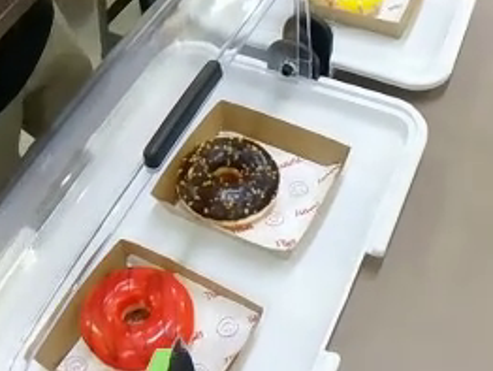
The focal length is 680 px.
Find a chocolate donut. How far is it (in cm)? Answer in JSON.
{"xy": [228, 185], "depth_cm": 60.2}
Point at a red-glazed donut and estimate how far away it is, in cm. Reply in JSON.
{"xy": [140, 311], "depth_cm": 53.4}
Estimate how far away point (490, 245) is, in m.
0.61
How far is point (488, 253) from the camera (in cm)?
60.5
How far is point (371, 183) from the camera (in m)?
0.64
